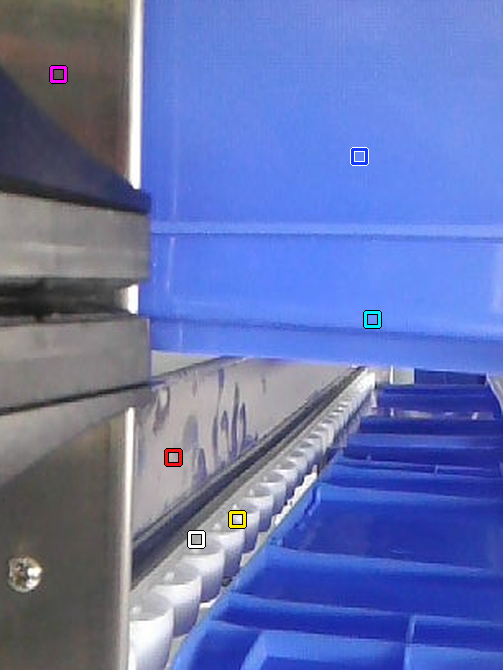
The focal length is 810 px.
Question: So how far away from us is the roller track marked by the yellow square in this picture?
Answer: 42 cm

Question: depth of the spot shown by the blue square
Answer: 22 cm

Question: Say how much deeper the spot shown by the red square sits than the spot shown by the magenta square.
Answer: 14 cm

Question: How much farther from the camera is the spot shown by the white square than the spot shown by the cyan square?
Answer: 17 cm

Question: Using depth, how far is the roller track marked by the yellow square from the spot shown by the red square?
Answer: 8 cm

